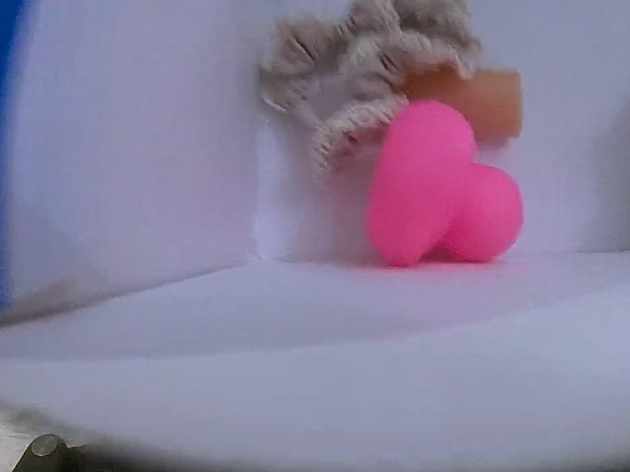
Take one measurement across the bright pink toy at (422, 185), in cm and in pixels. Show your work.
Physical size ≈ 2.2 cm
Edges: (375, 173), (464, 197)
Apparent size = √((464 − 375)² + (197 − 173)²) = 92 px
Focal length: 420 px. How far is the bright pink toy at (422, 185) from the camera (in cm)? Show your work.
Depth = focal length × physical size ÷ apparent size = 420 × 2.2 ÷ 92 = 10.0 cm
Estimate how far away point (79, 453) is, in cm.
6.0
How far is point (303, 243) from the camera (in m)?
0.13
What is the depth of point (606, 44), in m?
0.13
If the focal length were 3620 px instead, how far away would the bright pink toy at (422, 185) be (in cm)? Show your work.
Depth = focal length × physical size ÷ apparent size = 3620 × 2.2 ÷ 92 = 86.6 cm
